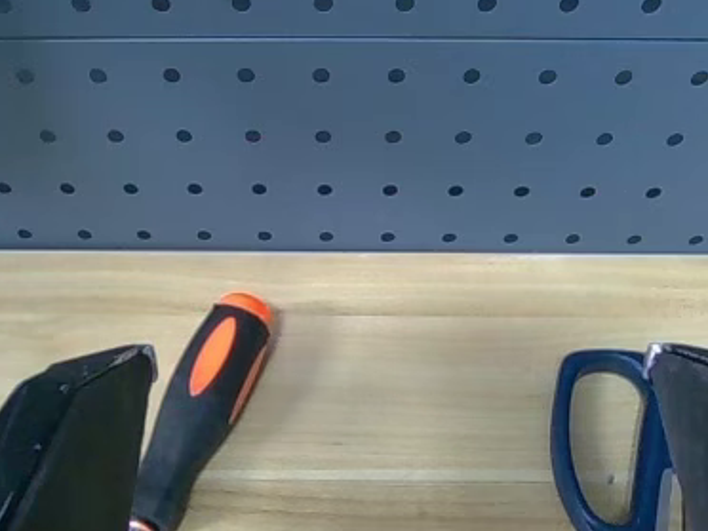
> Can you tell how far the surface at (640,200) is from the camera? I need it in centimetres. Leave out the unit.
28.5
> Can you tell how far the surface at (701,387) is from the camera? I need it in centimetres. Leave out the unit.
9.4
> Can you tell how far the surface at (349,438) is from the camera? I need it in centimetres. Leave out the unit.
24.7
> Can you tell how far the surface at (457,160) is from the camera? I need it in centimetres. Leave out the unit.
27.5
